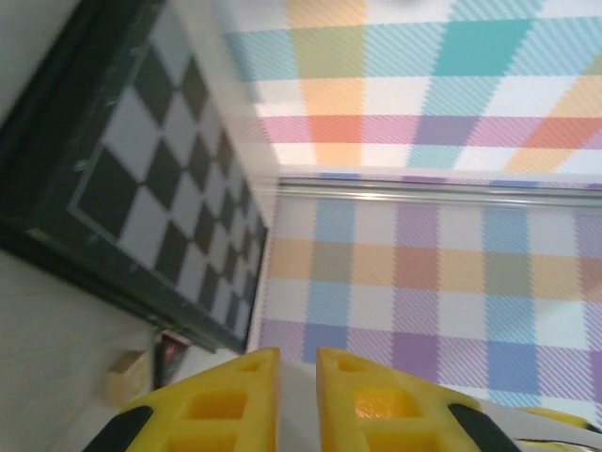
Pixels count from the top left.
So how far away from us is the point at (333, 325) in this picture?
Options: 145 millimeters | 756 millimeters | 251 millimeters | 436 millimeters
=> 756 millimeters
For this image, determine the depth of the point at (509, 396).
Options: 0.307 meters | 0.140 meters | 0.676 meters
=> 0.676 meters
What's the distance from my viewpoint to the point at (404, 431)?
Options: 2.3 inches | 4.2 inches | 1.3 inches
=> 2.3 inches
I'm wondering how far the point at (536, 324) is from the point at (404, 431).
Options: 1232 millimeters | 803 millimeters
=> 803 millimeters
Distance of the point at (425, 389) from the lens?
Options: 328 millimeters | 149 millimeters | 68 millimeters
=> 68 millimeters
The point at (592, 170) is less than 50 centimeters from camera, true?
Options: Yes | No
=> No
